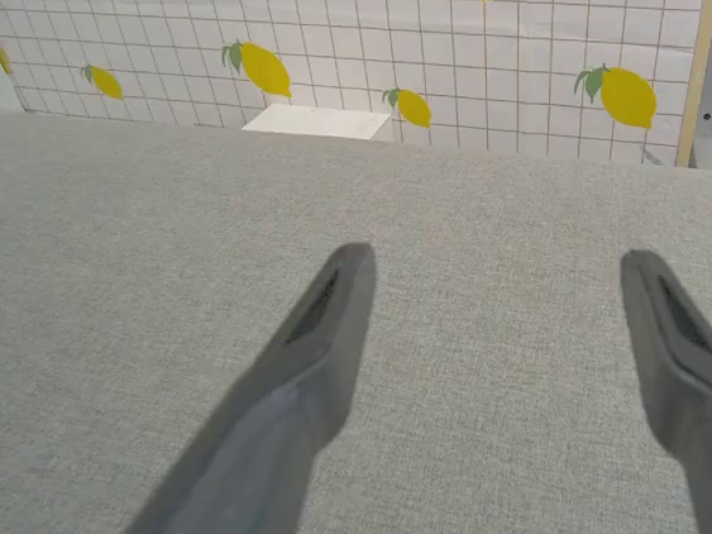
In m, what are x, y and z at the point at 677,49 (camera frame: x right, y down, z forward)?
(0.427, -0.289, 0.754)

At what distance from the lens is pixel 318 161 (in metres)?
0.45

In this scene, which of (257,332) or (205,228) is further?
(205,228)

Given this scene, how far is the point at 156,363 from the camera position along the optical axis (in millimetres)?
309

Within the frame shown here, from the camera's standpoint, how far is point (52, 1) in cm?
113.8

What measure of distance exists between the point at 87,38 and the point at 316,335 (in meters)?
1.23

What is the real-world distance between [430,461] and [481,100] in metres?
0.77

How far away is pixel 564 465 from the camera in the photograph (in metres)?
0.23

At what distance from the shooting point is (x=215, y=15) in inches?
40.18

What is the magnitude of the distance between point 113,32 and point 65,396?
986mm

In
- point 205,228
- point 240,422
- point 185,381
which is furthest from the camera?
point 205,228

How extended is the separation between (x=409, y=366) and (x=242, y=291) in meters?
0.10

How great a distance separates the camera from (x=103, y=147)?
1.694 ft

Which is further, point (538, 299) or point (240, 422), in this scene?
point (538, 299)

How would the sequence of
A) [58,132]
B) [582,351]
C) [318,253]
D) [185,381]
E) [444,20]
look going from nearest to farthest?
[582,351] < [185,381] < [318,253] < [58,132] < [444,20]

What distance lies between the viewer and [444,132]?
0.96 meters

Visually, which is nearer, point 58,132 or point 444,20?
point 58,132

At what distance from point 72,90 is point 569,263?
46.39 inches

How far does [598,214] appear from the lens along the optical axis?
1.168 feet

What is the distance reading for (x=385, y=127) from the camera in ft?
3.21

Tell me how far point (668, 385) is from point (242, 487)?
0.05 m

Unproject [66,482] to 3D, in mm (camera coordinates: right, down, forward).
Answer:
(-108, 81, 270)

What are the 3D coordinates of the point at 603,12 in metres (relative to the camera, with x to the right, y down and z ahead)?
(0.328, -0.339, 0.764)
